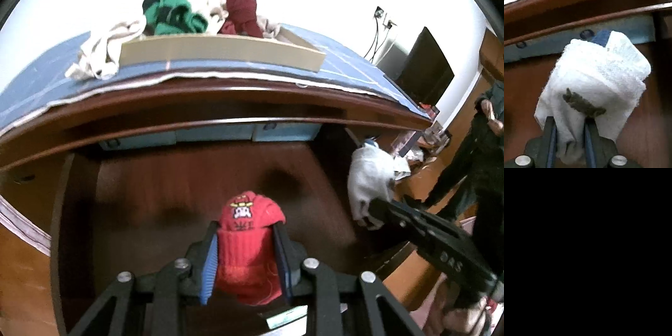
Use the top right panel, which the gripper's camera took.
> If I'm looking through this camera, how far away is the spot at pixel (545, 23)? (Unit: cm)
About 23.2 cm from the camera.
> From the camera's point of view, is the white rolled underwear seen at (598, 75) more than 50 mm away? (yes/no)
yes
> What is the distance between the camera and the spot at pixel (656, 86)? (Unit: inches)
The camera is 9.7 in from the spot at pixel (656, 86).
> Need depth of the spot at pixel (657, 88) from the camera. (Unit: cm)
Maybe 24.5 cm.
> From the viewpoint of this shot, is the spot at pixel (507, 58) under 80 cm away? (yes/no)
yes
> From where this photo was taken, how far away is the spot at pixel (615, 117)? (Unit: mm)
113 mm.
